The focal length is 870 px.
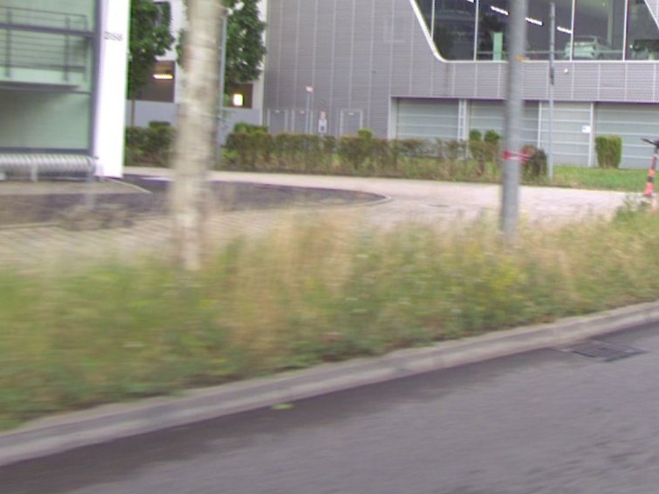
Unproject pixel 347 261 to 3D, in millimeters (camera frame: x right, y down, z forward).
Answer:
(148, 101, 6644)

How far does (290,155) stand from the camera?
23518 mm

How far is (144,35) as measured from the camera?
36.1 metres

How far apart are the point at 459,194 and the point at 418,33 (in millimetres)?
27590

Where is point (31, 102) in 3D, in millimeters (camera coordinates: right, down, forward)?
(-6367, -3028, 19132)

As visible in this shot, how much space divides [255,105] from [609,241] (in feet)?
136

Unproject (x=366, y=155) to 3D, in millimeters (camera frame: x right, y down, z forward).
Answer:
(981, -2267, 22461)

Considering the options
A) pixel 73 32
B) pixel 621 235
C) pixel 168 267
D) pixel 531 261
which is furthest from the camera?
pixel 73 32

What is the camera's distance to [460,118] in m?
42.2

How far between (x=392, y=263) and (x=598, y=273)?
2.04 m

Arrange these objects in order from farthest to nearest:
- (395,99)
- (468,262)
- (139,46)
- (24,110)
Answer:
(395,99) → (139,46) → (24,110) → (468,262)

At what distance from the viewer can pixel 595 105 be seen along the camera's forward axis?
3822cm

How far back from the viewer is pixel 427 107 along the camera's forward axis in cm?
4398

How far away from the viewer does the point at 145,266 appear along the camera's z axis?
20.5 feet

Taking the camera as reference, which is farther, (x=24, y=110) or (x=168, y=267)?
(x=24, y=110)

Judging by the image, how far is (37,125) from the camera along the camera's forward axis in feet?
62.7

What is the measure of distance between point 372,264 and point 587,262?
7.47 ft

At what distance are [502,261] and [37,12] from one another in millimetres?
14604

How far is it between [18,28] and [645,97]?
2791 cm

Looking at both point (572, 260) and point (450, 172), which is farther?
point (450, 172)

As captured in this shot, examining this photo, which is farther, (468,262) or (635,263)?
(635,263)

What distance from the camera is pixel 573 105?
38.8 m

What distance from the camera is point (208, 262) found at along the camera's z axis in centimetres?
602
